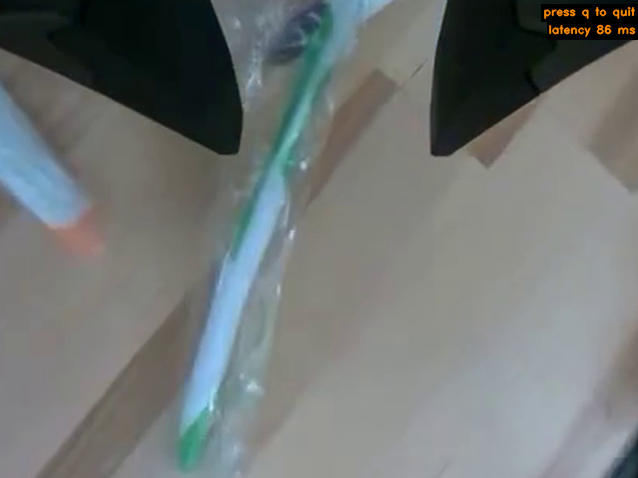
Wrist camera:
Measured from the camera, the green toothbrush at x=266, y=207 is 13.7 cm away.
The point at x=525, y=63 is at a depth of 6.3 cm.
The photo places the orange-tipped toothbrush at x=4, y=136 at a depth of 12.7 cm.
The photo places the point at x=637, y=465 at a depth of 16.1 cm.
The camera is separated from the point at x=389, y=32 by 13.6 cm.
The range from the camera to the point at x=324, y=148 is 13.8 cm.
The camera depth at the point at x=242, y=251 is 13.8 cm.
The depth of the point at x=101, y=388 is 13.9 cm.
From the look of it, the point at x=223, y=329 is 14.0 cm from the camera.
